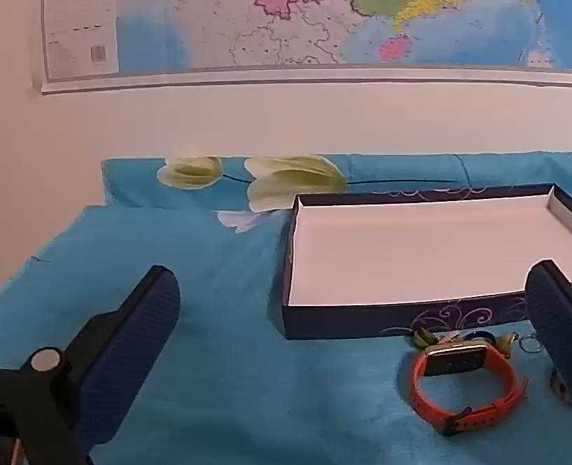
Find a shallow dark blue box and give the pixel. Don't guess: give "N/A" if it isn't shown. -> (390, 316)
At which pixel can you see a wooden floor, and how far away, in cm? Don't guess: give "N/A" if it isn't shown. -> N/A
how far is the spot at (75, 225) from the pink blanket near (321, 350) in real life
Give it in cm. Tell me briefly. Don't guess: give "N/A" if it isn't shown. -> N/A
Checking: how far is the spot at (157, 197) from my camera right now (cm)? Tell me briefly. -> I'd say 55.3 centimetres.
